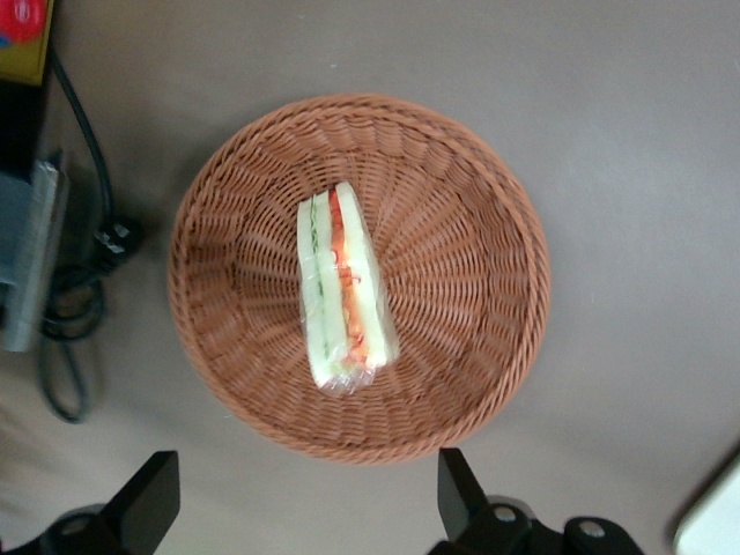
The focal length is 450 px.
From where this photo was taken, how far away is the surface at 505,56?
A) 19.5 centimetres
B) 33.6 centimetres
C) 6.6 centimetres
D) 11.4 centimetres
B
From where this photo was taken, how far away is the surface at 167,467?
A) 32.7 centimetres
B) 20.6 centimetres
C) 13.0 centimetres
C
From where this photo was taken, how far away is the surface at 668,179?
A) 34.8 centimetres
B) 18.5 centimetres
A
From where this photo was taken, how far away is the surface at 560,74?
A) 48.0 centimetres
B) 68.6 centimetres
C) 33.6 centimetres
C
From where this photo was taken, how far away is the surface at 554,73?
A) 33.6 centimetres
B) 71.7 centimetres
A
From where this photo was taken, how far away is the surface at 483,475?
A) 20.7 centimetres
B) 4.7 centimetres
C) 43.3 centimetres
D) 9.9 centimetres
C
